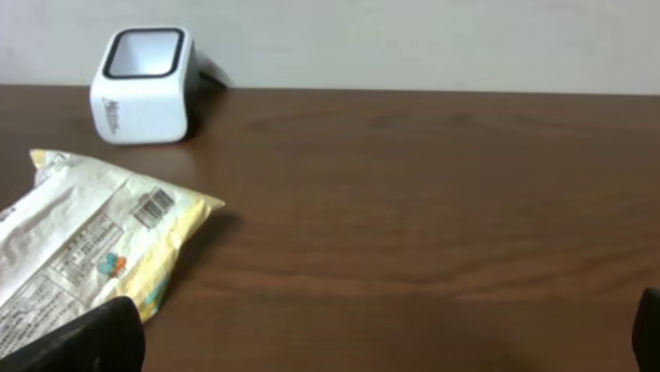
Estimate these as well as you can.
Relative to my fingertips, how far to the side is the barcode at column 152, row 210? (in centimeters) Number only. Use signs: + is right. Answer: -14.0
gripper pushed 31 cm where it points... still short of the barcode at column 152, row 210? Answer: No
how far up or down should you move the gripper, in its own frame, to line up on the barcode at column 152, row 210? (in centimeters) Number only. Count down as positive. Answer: 7.6
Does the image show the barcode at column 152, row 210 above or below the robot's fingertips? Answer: Above
